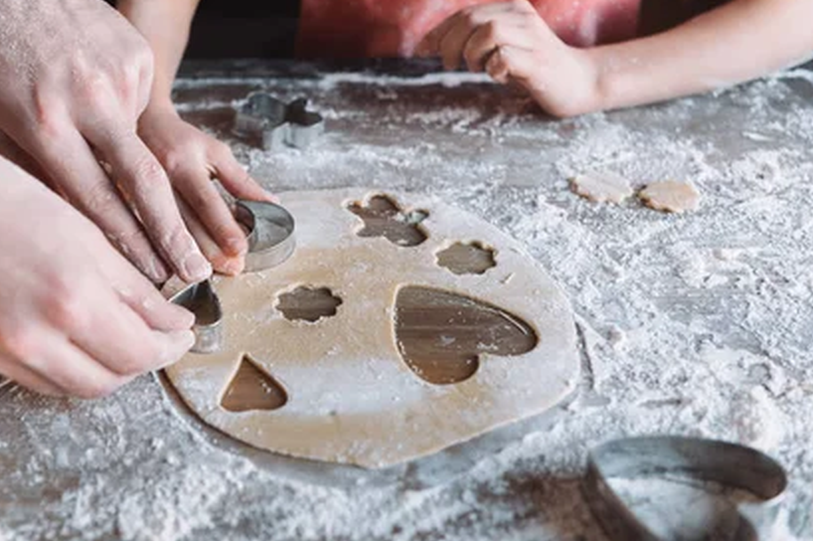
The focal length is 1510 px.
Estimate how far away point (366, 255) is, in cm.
81.3
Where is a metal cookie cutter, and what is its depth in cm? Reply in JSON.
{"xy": [700, 468], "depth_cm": 65.6}
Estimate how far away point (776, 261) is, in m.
0.808
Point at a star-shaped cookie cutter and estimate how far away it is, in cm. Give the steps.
Location: (279, 122)
Opposite edges: (235, 114), (323, 130)
Apparent span = √((323 - 235)² + (130 - 114)²) = 89 px
True span ≈ 5.6 cm
Distance = focal length × true span / apparent span = 1510 × 5.6 / 89 = 95.0 cm
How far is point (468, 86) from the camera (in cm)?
101.1
